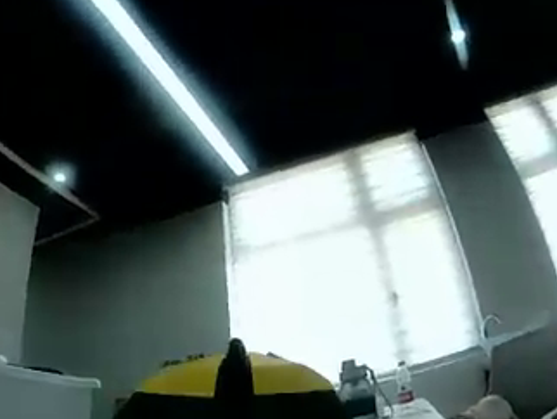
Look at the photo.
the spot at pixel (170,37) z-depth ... 2.040 m.
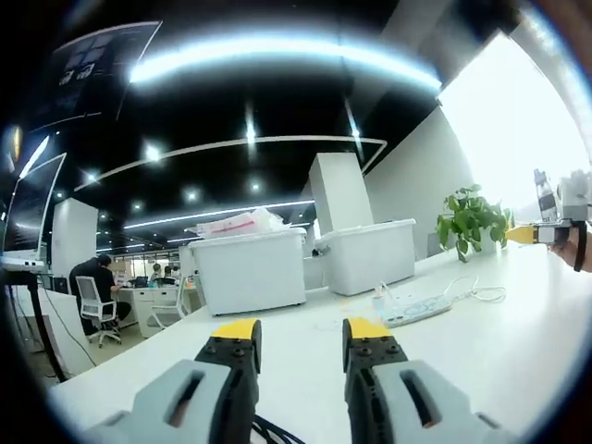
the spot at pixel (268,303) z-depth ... 0.643 m.
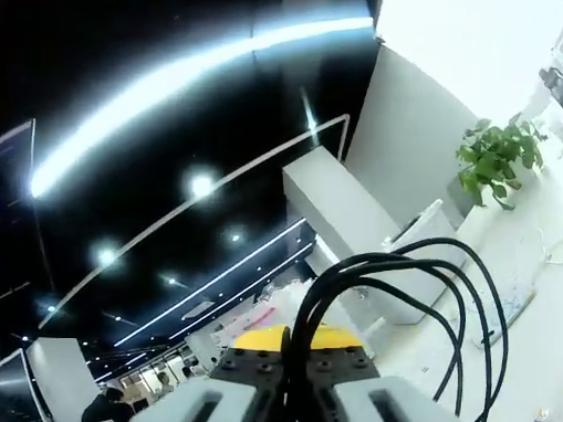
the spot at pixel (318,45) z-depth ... 2.069 m.
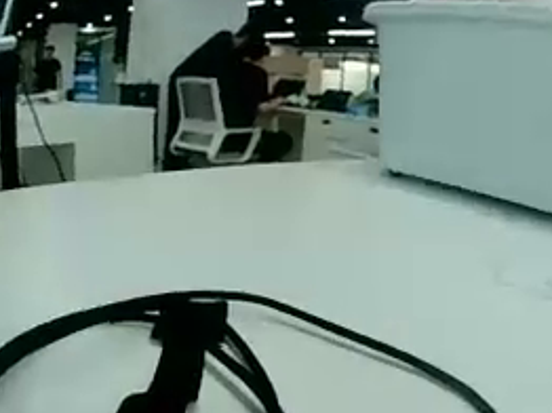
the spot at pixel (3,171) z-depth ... 0.715 m.
